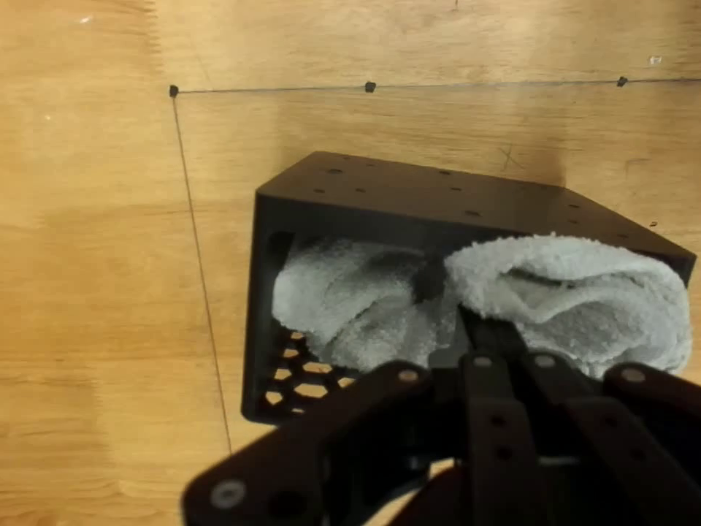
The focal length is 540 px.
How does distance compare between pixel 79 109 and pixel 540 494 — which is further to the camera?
pixel 79 109

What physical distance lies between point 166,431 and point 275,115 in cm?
20.8

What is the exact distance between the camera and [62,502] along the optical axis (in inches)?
14.46

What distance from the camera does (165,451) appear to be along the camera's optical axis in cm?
34.9

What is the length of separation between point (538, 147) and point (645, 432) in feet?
0.69

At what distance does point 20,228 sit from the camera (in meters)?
0.31

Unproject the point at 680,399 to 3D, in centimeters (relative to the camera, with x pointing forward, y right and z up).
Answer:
(10.7, 6.8, -2.8)

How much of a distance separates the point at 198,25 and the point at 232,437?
239 millimetres

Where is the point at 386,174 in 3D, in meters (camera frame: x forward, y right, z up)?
(0.235, 0.016, 0.039)

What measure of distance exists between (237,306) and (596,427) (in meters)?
0.25

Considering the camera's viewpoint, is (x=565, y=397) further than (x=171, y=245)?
No

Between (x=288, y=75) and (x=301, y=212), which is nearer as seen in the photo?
(x=301, y=212)

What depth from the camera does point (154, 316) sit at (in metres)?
0.32

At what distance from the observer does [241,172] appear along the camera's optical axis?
293 millimetres

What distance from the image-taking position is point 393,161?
0.28 metres

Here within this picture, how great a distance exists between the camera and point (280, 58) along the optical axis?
0.901 feet

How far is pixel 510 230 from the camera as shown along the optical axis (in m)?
0.16
